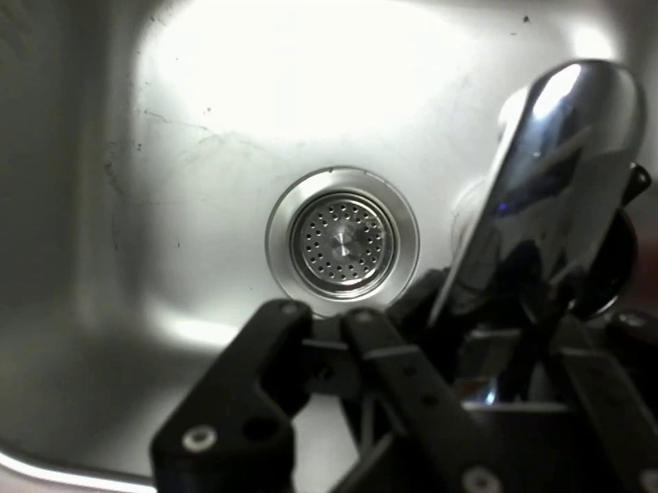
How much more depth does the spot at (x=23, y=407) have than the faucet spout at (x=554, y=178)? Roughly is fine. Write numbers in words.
one hundred sixty-six millimetres
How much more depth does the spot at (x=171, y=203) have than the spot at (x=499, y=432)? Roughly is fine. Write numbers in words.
three hundred six millimetres
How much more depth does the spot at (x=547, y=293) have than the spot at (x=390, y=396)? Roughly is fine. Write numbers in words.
thirty-six millimetres
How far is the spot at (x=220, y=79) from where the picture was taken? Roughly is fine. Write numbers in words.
three hundred eighty-three millimetres
